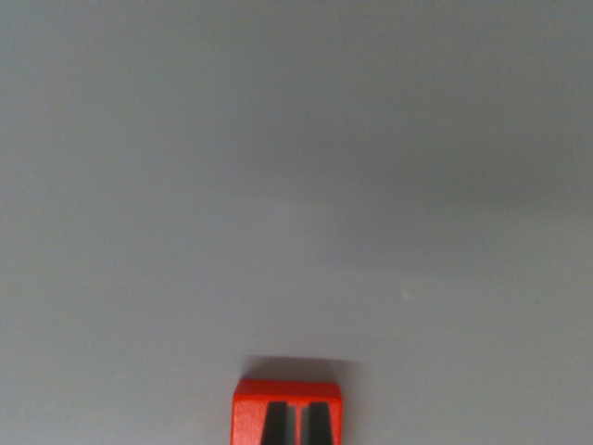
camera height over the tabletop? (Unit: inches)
9.7
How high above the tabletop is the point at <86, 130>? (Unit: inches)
0.0
